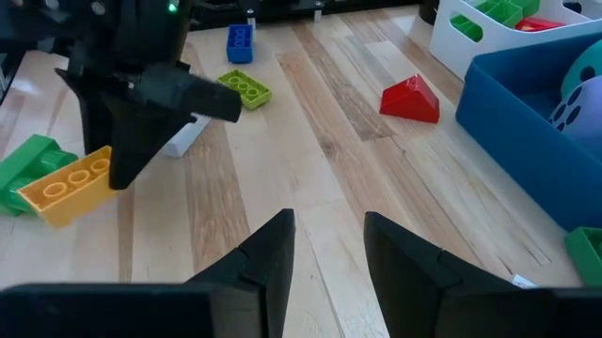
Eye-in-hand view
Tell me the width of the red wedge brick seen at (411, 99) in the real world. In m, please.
approximately 0.061 meters
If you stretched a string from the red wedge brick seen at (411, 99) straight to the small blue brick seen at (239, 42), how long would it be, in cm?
approximately 22.9 centimeters
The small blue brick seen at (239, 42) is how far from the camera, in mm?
approximately 396 millimeters
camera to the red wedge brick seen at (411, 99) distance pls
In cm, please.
approximately 32.6 centimeters
